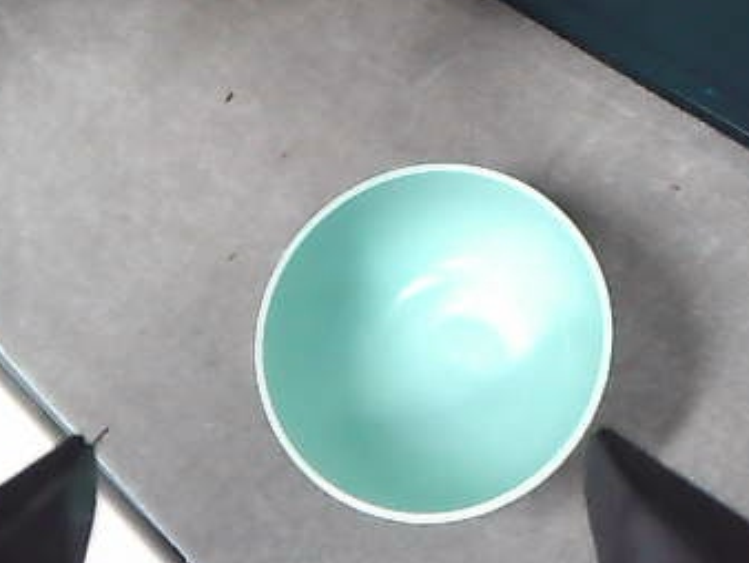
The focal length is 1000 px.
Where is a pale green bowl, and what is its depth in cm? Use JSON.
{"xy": [437, 315], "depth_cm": 38.4}
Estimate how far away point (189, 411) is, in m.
0.407
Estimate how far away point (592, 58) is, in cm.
40.2
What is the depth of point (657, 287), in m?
0.364
